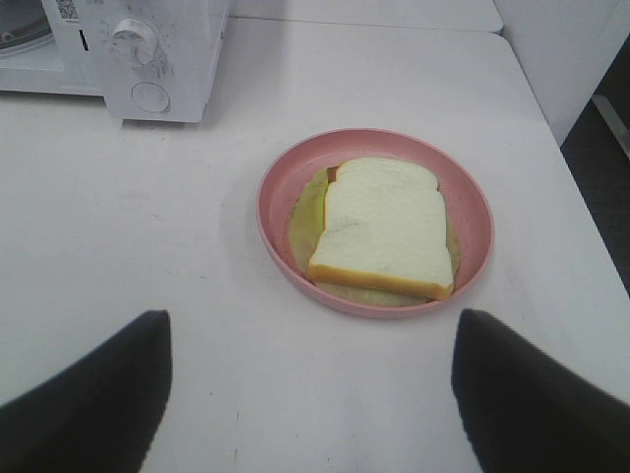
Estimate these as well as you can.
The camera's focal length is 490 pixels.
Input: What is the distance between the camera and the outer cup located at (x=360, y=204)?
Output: I don't see any outer cup in this image.
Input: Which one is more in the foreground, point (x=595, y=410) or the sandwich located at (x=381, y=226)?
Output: point (x=595, y=410)
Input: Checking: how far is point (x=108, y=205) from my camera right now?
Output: about 459 mm
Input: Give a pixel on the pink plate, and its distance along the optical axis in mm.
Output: (x=281, y=193), 463 mm
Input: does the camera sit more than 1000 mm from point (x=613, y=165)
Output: yes
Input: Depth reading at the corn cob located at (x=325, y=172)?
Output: I can't spot any corn cob.
